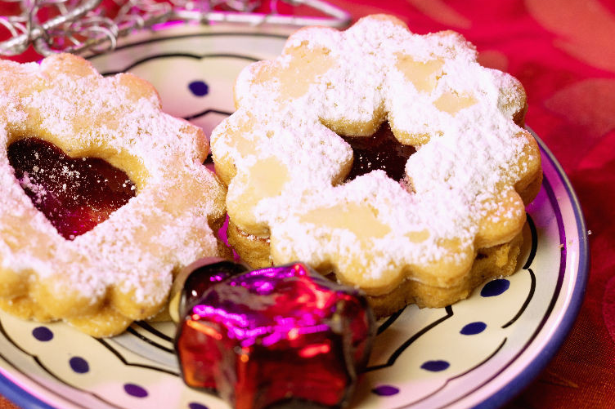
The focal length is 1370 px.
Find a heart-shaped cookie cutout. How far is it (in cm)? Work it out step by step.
Pixel: (68, 185)
Edges: (8, 155), (117, 209)
Size in the image = √((117 - 8)² + (209 - 155)²) = 122 px
True size ≈ 1.8 cm
Distance = focal length · true size / size in the image = 1370 · 1.8 / 122 = 20.2 cm
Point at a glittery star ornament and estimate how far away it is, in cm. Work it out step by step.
Pixel: (270, 336)
Edges: (172, 313), (368, 357)
Size in the image = √((368 - 172)² + (357 - 313)²) = 201 px
True size ≈ 2.6 cm
Distance = focal length · true size / size in the image = 1370 · 2.6 / 201 = 17.7 cm
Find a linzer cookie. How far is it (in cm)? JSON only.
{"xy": [61, 193], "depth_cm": 20.1}
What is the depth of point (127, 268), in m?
0.185
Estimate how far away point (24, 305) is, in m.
0.187
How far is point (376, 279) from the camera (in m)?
0.183
